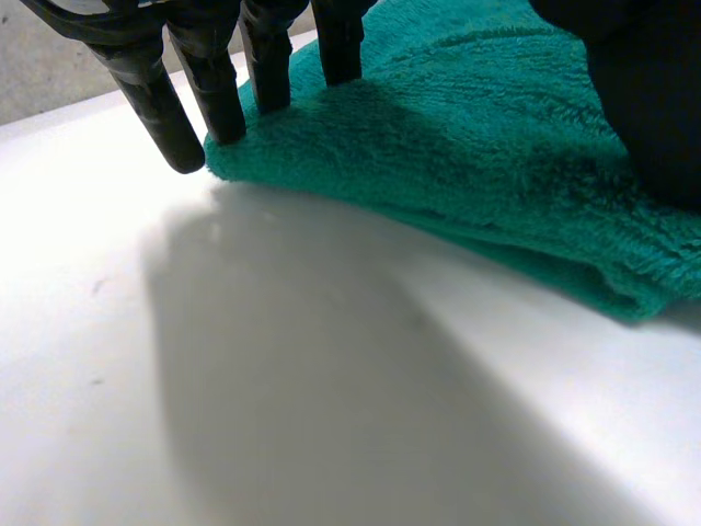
**Calculate the distance from the point at column 54, row 139 to the point at column 205, row 246. Measure in millimeters.**
Just about 281 mm.

**Which is nearer to the camera, would you say: the point at column 648, row 310 or the point at column 77, row 289?**
The point at column 648, row 310.

**What's the camera's distance to the point at column 130, row 290 in millimeters?**
About 257 mm.

**Estimate how far from the lens the point at column 205, row 246 is. Measure in millimeters.**
Roughly 279 mm.

**How far is the point at column 99, row 150 from me, looking through this camera in millimeters?**
403 mm, roughly.

**Determine whether the point at column 21, row 80 is positioned farther from the camera than the point at column 54, row 139.**
Yes

**Could you tell me how far apart the point at column 648, row 310 and the point at column 99, row 150 really are in millimeters?**
They're about 446 mm apart.

